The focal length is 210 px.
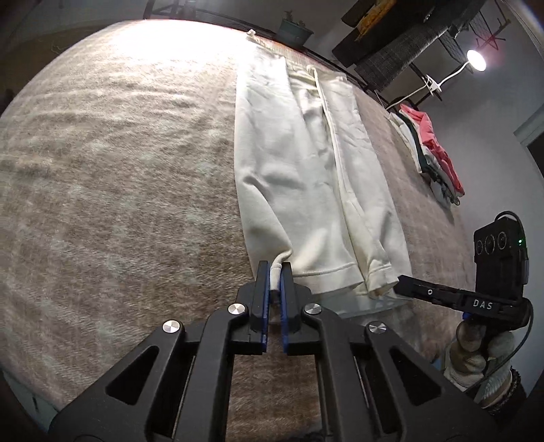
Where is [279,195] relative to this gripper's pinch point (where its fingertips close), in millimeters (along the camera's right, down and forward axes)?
(6, -51, 37)

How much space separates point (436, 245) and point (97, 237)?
1.458 ft

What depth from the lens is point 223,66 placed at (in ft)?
0.758

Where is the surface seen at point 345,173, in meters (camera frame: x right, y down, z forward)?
(0.078, -0.044, 0.210)

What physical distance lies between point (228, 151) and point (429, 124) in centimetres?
47.7

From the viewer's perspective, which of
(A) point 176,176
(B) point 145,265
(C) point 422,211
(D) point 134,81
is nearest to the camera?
(B) point 145,265

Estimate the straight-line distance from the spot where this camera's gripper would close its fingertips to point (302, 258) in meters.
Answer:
0.029

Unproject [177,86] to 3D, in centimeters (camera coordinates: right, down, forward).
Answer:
(-10.3, -13.9, 17.9)

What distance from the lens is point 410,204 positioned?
28.4 cm

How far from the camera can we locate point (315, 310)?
3.14 inches

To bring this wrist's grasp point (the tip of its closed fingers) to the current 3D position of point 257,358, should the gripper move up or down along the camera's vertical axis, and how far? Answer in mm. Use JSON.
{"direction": "down", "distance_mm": 56}

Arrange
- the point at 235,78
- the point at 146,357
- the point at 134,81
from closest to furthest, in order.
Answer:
1. the point at 146,357
2. the point at 134,81
3. the point at 235,78

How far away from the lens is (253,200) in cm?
14.9

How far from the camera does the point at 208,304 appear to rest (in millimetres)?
113

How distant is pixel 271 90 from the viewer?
234 millimetres

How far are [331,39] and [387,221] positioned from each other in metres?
1.462

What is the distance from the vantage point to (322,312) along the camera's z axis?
79 mm

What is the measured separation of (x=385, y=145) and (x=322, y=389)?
0.400m

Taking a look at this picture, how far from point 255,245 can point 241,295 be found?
4.8 cm

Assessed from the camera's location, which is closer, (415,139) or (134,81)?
(134,81)

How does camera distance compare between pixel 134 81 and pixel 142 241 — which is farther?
pixel 134 81

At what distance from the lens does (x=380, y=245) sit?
0.549 ft

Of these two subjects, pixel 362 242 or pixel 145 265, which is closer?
pixel 145 265

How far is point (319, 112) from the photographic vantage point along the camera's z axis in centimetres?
25.5

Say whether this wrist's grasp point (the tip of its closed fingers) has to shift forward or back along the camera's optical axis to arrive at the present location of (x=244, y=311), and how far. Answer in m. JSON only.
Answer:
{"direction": "back", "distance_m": 0.051}

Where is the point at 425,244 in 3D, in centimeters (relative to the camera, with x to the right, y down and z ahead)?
(23.4, 4.6, 25.6)

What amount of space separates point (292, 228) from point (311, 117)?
162mm
